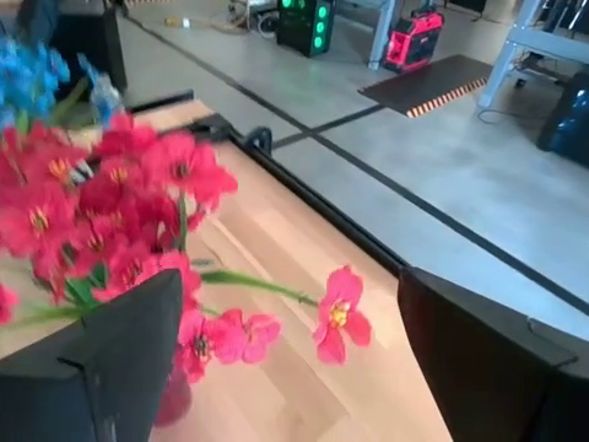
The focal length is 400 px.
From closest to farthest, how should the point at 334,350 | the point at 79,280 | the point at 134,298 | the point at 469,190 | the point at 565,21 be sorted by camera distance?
the point at 134,298, the point at 334,350, the point at 79,280, the point at 469,190, the point at 565,21

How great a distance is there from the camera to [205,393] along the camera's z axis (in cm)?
43.2

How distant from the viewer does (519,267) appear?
180.1 cm

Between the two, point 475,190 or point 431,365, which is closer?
point 431,365

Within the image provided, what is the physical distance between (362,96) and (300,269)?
2.533 meters

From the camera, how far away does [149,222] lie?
21.5 cm

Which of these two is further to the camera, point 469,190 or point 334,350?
point 469,190

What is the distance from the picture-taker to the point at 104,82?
27.15 inches

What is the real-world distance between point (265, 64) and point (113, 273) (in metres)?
3.204

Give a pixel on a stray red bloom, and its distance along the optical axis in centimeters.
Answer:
[338,312], 15.1 centimeters

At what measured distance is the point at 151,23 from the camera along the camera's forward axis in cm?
355.4

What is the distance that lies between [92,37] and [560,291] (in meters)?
2.672

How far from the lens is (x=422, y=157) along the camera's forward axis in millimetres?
2357

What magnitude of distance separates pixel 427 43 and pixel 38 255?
355.3 cm

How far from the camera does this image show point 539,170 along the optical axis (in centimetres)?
239.3

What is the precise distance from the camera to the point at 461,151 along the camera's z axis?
96.81 inches

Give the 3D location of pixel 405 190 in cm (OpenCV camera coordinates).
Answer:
(56.4, -15.6, 210.7)

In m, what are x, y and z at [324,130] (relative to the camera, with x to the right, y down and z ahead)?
(0.179, -0.555, 2.468)
